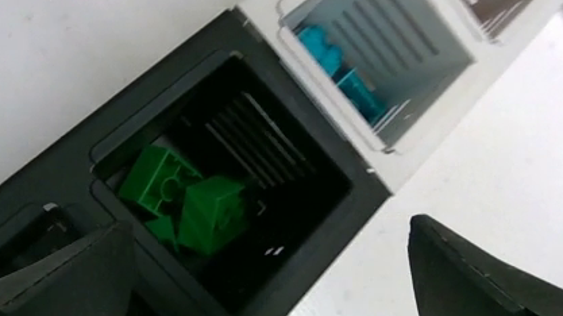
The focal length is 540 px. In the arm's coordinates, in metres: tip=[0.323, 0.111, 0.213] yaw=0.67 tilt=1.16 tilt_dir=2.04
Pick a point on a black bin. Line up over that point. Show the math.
Black bin: at (301, 241)
Where the gripper would land: (151, 265)
Error right in the image ≈ 0.037 m
Error up in the image ≈ 0.004 m
Image right, in the arm's axes = (cos(yaw), sin(yaw)) = (cos(0.67), sin(0.67)) = (0.784, 0.621)
Image up, in the arm's axes = (-sin(yaw), cos(yaw)) = (-0.621, 0.784)
Move = error right × image right + error up × image up = 0.037 × (0.784, 0.621) + 0.004 × (-0.621, 0.784) = (0.027, 0.026) m
New position = tip + move = (0.323, 0.111) + (0.027, 0.026) = (0.350, 0.137) m
Distance to move = √(0.027² + 0.026²) = 0.037 m
Lined up before the move (within 0.02 m)? 0.037 ≥ 0.02, so no
